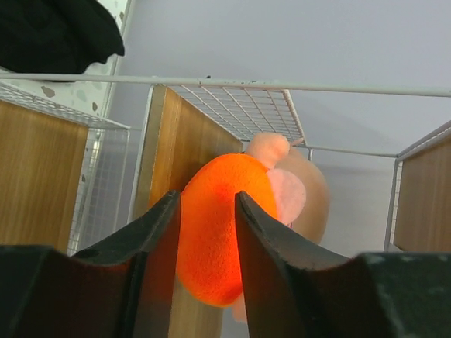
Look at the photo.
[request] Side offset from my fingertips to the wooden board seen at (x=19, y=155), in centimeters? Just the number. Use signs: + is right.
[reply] -21.5
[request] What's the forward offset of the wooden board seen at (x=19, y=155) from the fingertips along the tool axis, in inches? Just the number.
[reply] 5.5
